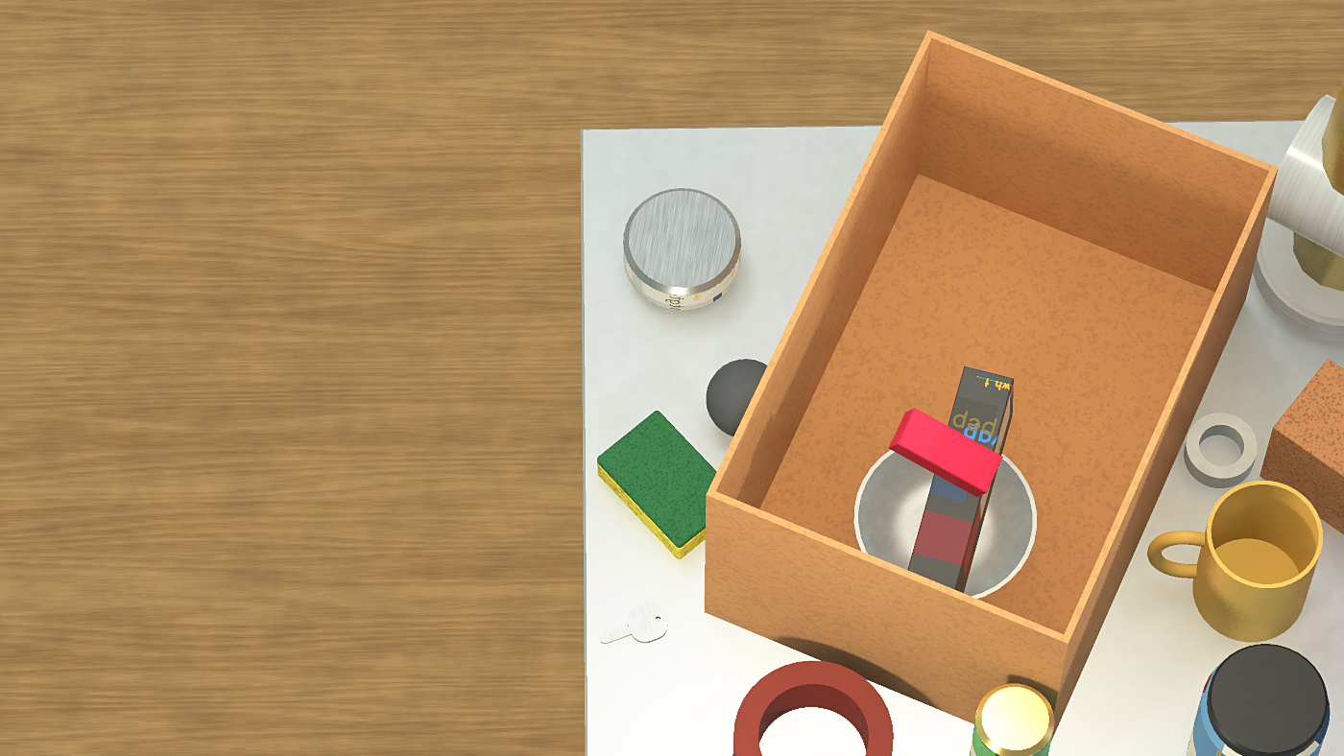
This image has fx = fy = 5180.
Input: What's the range from the camera to the jar at [1261, 706], in feet? A rough figure will do. Leave out the unit.
Output: 11
Input: The mug at [1250, 560] is how far from the camera, in feet? A rough figure will do. Leave out the unit.
Output: 12
Input: From the camera's point of view, is the can at [682, 248] more than 17ft away?
Output: no
Input: Give the depth of the surface at [973, 251] relative to the camera. Use feet. A rough figure will do. Leave out the unit.
Output: 12
Input: Distance of the surface at [698, 463] from the lens, in feet? A rough figure will do. Leave out the unit.
Output: 12
Input: How far from the can at [682, 248] is the key at [641, 626], in feet? A rough figure will do. Leave out the unit.
Output: 1
Input: I'm wondering how far the surface at [304, 170] is from the jar at [1261, 706]. Use feet. A rough figure will do. Leave out the unit.
Output: 4
Input: Quick one: depth of the key at [641, 626], in feet? A rough figure will do. Leave out the unit.
Output: 12
